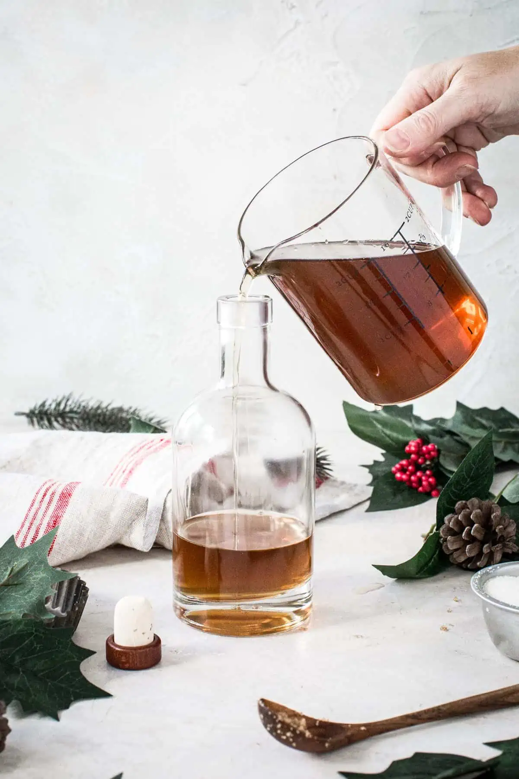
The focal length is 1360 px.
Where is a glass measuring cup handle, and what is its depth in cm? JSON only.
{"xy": [451, 214], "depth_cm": 79.6}
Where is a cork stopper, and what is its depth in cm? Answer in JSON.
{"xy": [133, 635], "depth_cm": 71.8}
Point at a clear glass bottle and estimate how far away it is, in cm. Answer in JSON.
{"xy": [243, 491], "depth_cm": 80.5}
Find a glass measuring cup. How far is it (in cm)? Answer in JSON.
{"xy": [366, 268], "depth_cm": 70.9}
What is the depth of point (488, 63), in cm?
84.9
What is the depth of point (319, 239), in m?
0.708
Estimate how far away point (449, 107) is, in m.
0.832
